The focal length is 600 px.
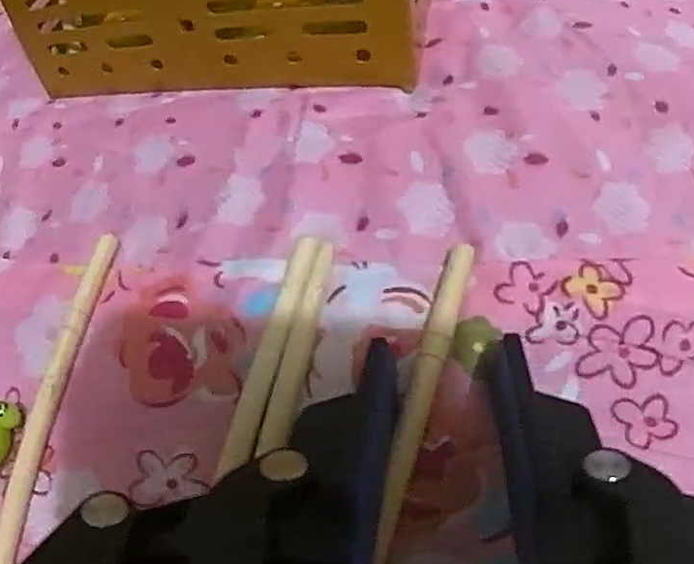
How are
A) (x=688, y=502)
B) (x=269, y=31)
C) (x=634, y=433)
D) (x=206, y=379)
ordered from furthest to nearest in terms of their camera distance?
(x=269, y=31), (x=206, y=379), (x=634, y=433), (x=688, y=502)

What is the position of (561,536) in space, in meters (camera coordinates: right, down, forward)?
(0.026, 0.033, 0.067)

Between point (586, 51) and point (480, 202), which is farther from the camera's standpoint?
point (586, 51)

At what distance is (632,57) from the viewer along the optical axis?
0.167 m

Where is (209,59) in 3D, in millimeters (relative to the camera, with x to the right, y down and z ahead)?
(-47, -71, 183)

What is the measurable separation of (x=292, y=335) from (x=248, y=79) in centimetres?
9.5

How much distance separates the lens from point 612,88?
161mm

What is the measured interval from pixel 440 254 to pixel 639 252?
1.92 inches

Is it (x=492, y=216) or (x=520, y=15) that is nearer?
(x=492, y=216)

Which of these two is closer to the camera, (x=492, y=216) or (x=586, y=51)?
(x=492, y=216)

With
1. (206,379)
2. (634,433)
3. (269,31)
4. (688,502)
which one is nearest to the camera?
(688,502)

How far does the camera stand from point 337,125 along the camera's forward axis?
0.172 meters

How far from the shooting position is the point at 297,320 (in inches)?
5.40

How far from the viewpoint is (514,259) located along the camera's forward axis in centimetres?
13.8

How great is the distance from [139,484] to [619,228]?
129mm

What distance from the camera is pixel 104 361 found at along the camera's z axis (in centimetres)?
14.2

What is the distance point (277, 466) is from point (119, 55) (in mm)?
162

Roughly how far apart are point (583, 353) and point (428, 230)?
0.049m

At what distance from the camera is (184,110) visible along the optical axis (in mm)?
187

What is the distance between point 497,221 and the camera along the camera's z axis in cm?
14.4

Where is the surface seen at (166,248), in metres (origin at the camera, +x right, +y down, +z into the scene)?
(-0.049, -0.008, 0.157)

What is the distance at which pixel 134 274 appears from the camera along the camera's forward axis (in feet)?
0.505

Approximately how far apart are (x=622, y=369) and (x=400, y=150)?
8.4 cm
